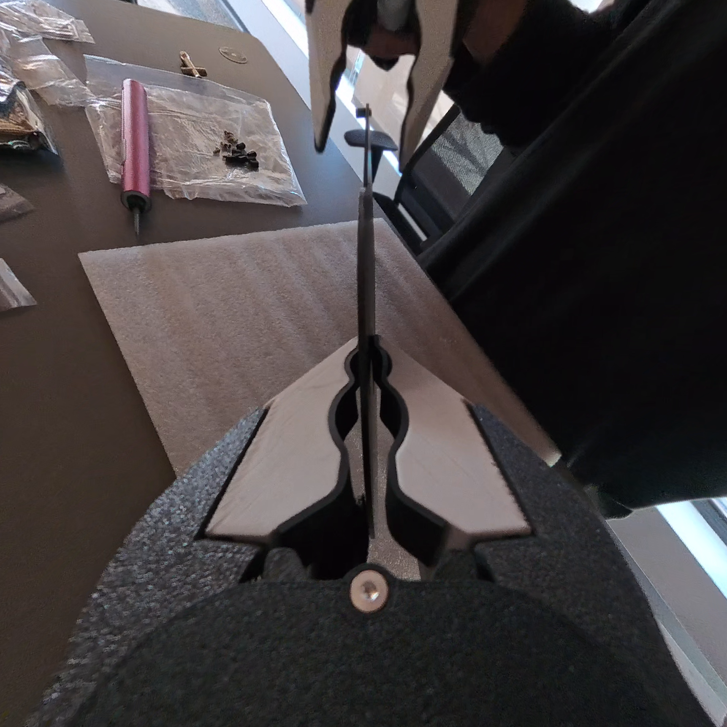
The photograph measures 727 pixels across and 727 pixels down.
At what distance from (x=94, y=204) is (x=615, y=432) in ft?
1.494

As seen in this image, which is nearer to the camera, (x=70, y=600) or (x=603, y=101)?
(x=70, y=600)

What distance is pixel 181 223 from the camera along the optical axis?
0.294 metres

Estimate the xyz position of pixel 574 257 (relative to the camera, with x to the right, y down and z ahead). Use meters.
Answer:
(0.173, -0.086, 0.273)

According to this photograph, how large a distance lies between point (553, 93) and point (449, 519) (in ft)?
1.333

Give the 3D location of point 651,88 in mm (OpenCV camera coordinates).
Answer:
(197, -187, 230)

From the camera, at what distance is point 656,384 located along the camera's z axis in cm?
24.6

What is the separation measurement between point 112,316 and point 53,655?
0.180 m

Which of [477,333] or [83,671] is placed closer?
[83,671]

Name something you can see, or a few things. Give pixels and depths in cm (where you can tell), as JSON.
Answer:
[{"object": "clear plastic bag", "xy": [214, 176]}, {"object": "red screwdriver", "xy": [135, 141], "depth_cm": 29.8}, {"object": "dark table", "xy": [34, 404], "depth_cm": 19.3}, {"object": "white foam sheet", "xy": [231, 316], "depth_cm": 26.2}, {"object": "black sleeve", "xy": [530, 80], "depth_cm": 30.7}, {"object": "office chair", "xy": [442, 158], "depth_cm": 145.3}]

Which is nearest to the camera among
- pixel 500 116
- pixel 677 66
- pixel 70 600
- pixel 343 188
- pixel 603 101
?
pixel 70 600

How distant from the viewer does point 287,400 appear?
9.7cm

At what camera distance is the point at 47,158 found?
280 millimetres

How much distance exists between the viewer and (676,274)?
8.93 inches

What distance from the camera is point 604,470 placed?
0.293 metres

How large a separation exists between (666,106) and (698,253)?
10.0cm

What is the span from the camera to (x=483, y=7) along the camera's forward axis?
26.9 centimetres

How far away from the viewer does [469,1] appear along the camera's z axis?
19.6 cm
